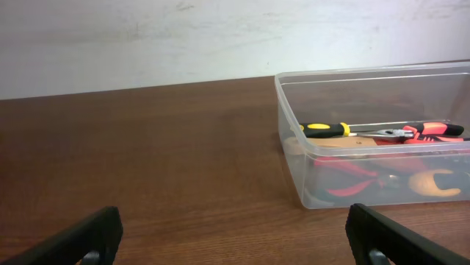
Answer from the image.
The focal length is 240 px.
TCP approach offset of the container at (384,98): 0.30 m
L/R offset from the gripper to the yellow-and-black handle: right by 0.12 m
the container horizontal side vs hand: right
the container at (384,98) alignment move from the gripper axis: right by 0.24 m, down by 0.05 m
